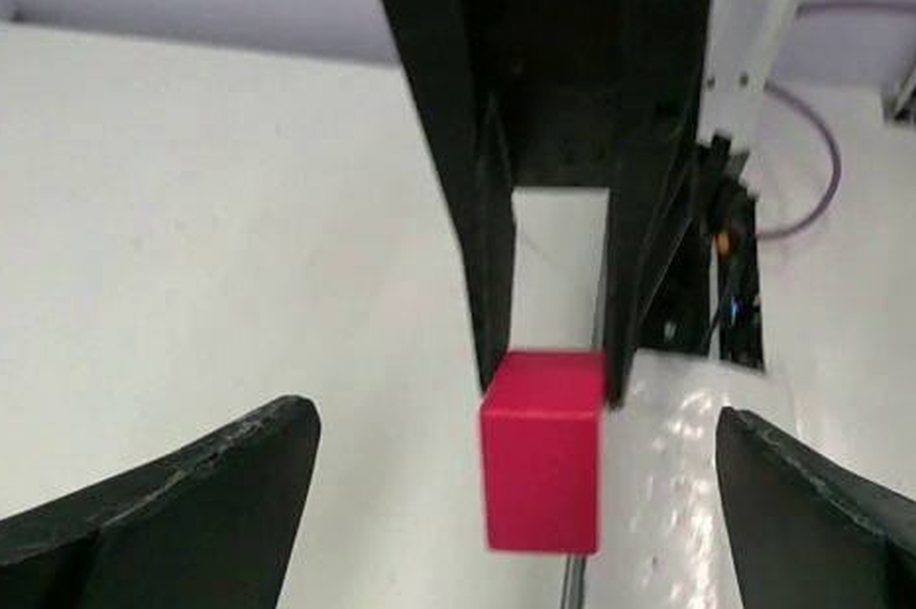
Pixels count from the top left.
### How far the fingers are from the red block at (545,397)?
4.6 centimeters

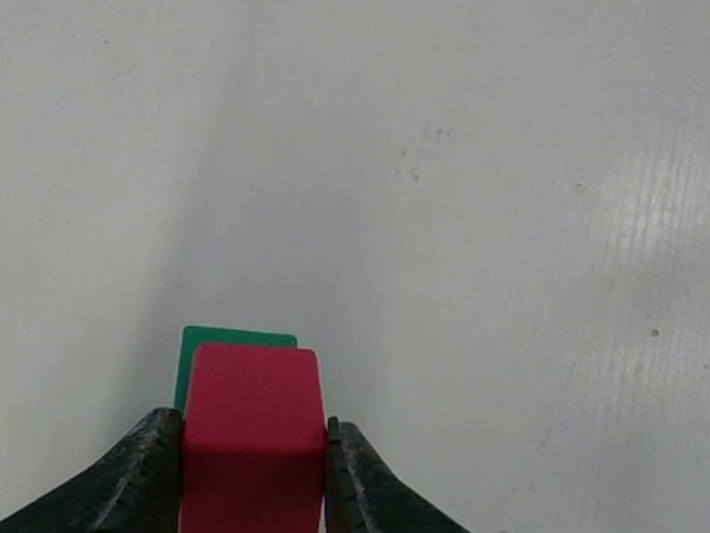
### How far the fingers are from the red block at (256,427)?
0.2 centimeters

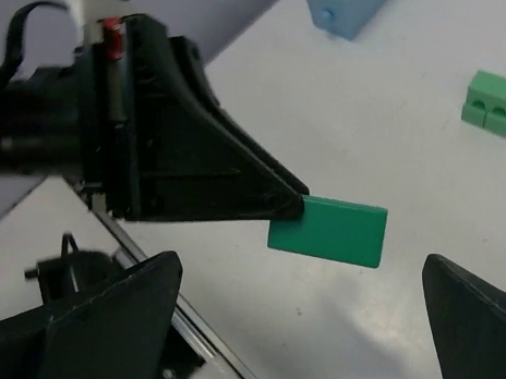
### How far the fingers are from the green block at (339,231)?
7.0 centimeters

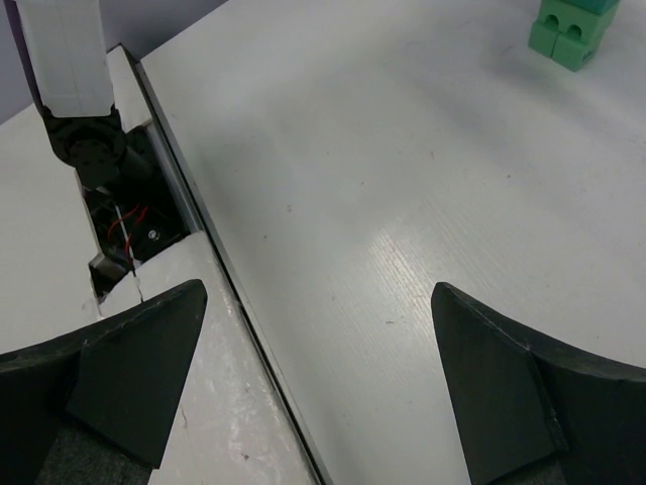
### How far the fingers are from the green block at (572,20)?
38.9 centimeters

